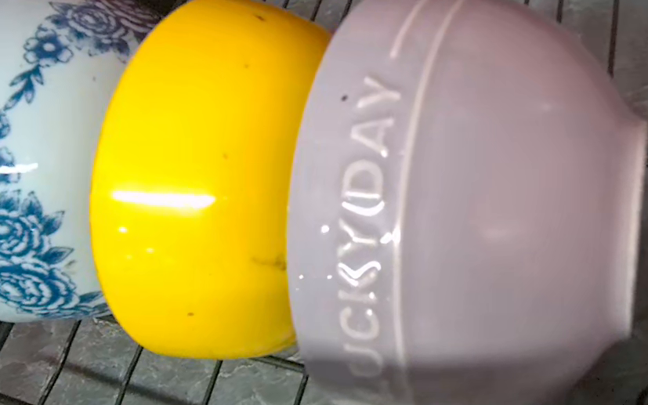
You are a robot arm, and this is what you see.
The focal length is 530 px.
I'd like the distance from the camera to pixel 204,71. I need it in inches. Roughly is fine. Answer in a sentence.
From the viewpoint of this photo, pixel 204,71 is 5 in away.
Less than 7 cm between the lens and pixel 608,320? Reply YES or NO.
NO
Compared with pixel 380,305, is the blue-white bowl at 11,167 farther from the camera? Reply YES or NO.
YES
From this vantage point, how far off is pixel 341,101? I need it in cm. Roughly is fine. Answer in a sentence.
From the viewpoint of this photo, pixel 341,101 is 11 cm away.
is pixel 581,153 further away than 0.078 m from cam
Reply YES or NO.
YES
